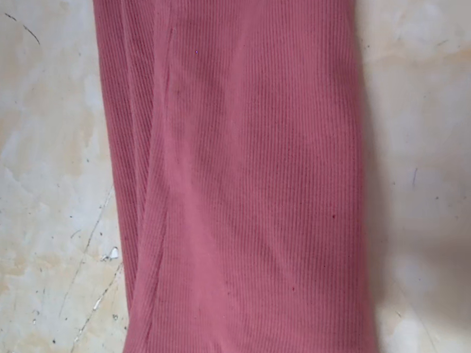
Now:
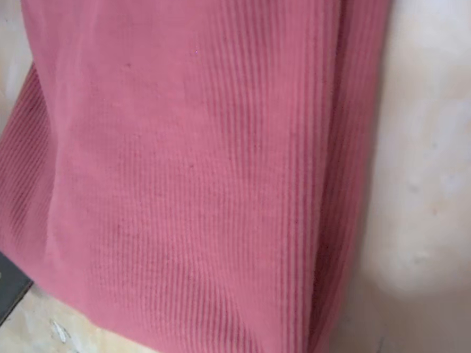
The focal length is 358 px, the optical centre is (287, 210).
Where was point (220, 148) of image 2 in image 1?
[204, 240]
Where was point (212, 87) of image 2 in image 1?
[205, 208]
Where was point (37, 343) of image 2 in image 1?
out of view
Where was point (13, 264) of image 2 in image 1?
moved
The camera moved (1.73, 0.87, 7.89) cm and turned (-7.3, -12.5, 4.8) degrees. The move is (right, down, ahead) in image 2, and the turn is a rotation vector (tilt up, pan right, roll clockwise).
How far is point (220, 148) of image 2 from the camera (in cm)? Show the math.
Same point in image 1: (204, 240)
Lens distortion: small
Corrected for the turn = (204, 240) rotated by (7.3, 12.5, -4.8) degrees = (285, 197)
Disparity in x = 285 - 220 = 65 px
Pixels from centre = 285 - 287 = -2 px
Depth = (focal length * move right - pixels from centre * move ahead) / disparity = (358 * 1.73 - (-2) * 7.89) / 65 = (619.34 - (-15.78)) / 65 = 635.12 / 65 = 9.8 cm
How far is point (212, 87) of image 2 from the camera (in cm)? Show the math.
Same point in image 1: (205, 208)
Lens distortion: small, but non-square pixels can throw off triangulation
Estimated depth ~ 9.3 cm
